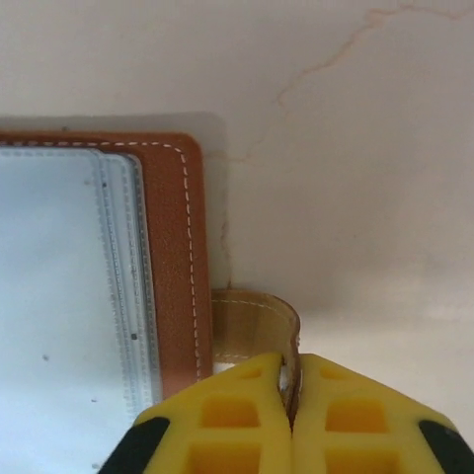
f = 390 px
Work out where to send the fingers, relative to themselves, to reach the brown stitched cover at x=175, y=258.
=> left by 3.0 centimeters, then up by 2.3 centimeters, then forward by 1.7 centimeters
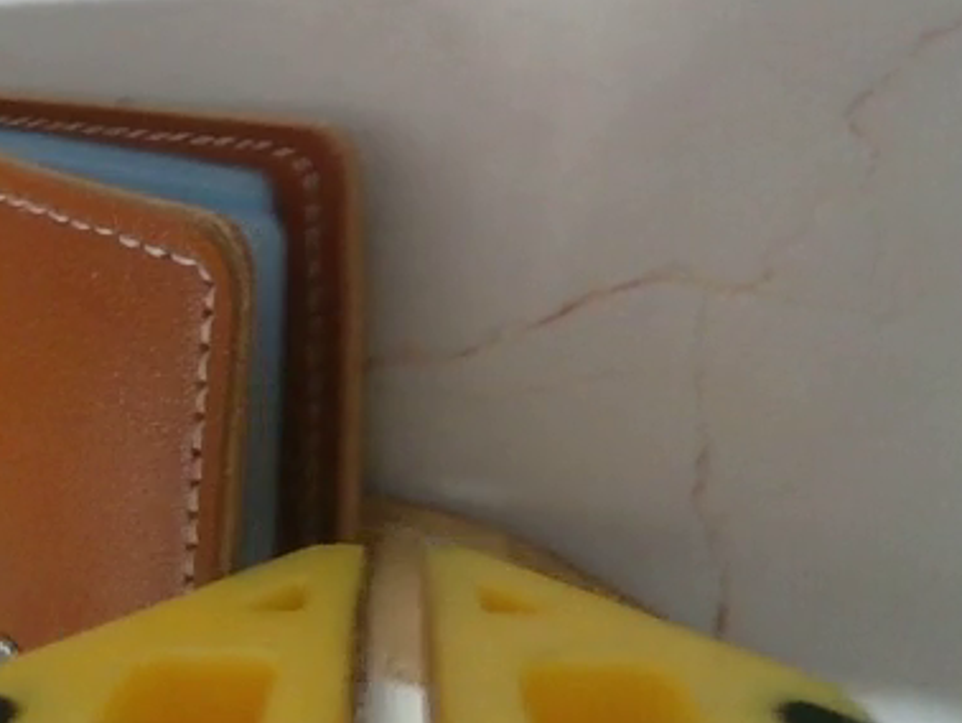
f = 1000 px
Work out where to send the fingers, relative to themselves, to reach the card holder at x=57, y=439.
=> left by 3.2 centimeters, then up by 1.3 centimeters, then forward by 0.6 centimeters
